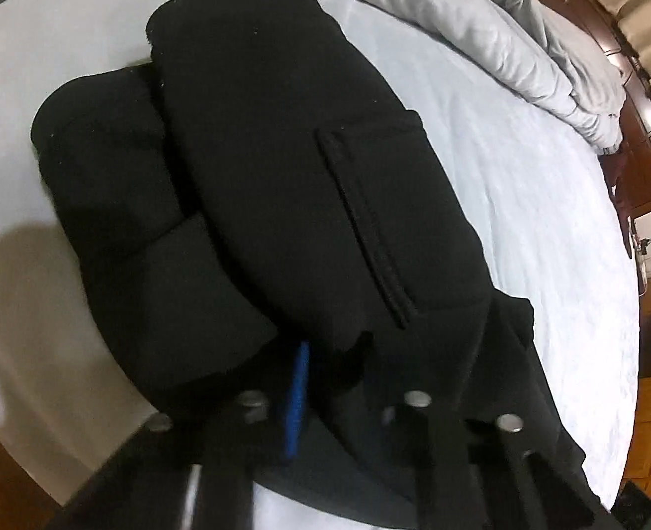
Input: closest to cam between pixel (551, 99) and the white bed sheet at (522, 200)?
Output: The white bed sheet at (522, 200) is closer to the camera.
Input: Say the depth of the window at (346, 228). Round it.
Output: I can't tell, because I don't see any window.
